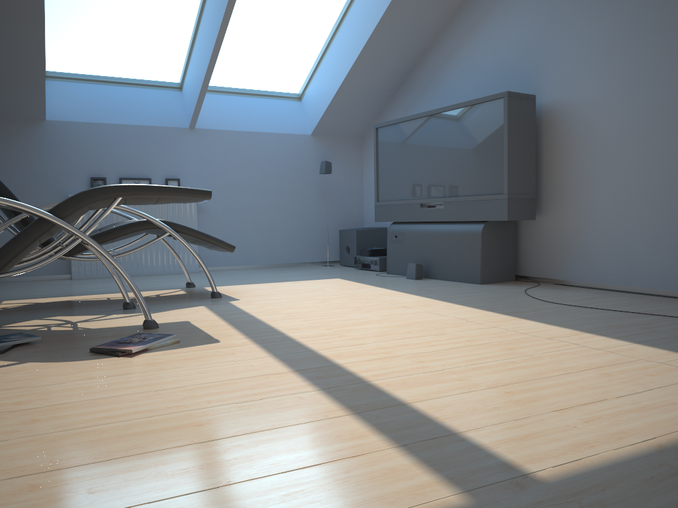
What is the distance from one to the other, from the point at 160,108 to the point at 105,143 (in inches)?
27.2

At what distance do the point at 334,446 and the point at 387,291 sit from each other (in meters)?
2.92

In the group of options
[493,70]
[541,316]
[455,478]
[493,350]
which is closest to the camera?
[455,478]

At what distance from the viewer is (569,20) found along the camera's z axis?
4.28 m

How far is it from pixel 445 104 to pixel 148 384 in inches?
176

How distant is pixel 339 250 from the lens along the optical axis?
22.8 feet

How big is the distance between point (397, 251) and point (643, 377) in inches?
142

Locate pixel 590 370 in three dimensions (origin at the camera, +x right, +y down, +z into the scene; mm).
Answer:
(844, 392, 1967)

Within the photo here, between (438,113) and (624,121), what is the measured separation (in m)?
1.52

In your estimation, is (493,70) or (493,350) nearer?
(493,350)

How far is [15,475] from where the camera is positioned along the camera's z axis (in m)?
1.22

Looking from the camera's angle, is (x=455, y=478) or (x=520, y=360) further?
(x=520, y=360)

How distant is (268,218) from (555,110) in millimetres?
3280

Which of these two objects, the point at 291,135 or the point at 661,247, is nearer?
the point at 661,247

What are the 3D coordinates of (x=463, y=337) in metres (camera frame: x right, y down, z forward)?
(0.54, 0.36, 2.56)

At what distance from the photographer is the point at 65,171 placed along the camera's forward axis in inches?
220

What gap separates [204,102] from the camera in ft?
20.8

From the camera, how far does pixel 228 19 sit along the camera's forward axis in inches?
193

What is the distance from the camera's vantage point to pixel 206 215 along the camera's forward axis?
6215 mm

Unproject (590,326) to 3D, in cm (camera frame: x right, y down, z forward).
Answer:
(118, 34, 276)

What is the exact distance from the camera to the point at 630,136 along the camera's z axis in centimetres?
388

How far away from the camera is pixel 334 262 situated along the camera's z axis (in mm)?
6929

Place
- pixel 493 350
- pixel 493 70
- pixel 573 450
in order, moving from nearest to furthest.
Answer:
pixel 573 450
pixel 493 350
pixel 493 70
